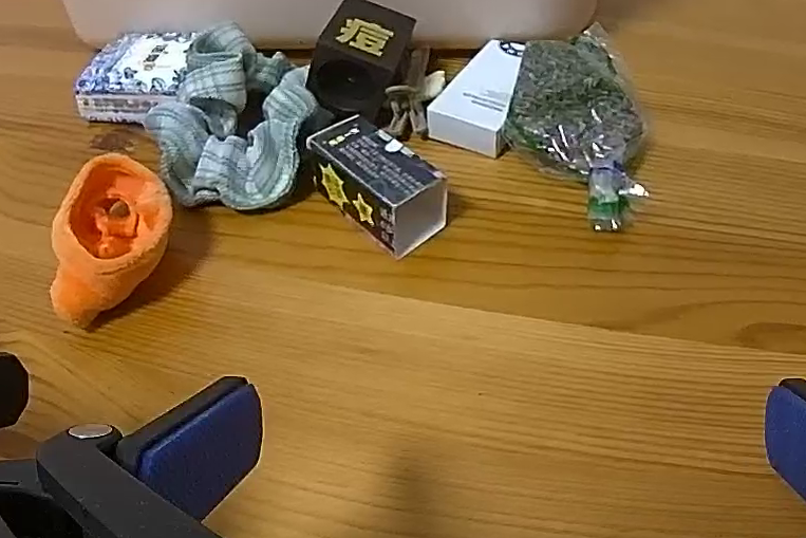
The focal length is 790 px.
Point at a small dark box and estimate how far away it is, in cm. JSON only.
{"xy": [361, 50], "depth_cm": 29.9}
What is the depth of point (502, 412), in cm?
22.5
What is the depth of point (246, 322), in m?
0.248
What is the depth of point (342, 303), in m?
0.255
